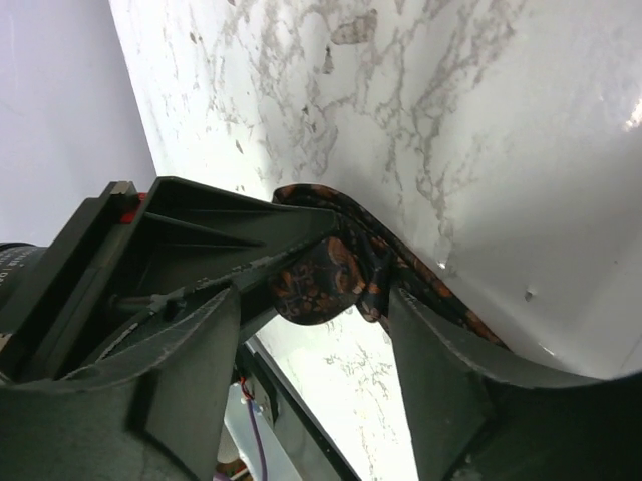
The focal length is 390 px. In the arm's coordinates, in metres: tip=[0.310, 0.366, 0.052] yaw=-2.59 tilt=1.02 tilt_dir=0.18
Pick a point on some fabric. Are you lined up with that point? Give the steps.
Fabric: pixel (351, 268)
Going straight down, the gripper lands at: (370, 272)
Offset right in the picture ≈ -0.007 m
Offset up in the picture ≈ 0.001 m
Picture right, in the arm's axes = (cos(yaw), sin(yaw)) = (cos(-2.59), sin(-2.59)) = (-0.852, -0.524)
Picture up, in the arm's axes = (-sin(yaw), cos(yaw)) = (0.524, -0.852)
Move = offset right × picture right + offset up × picture up = -0.007 × (-0.852, -0.524) + 0.001 × (0.524, -0.852) = (0.006, 0.003) m
Goal = tip + move = (0.310, 0.366) + (0.006, 0.003) = (0.316, 0.369) m
Distance to move = √(0.006² + 0.003²) = 0.007 m
Lined up (within 0.02 m)? 0.007 < 0.02, so yes
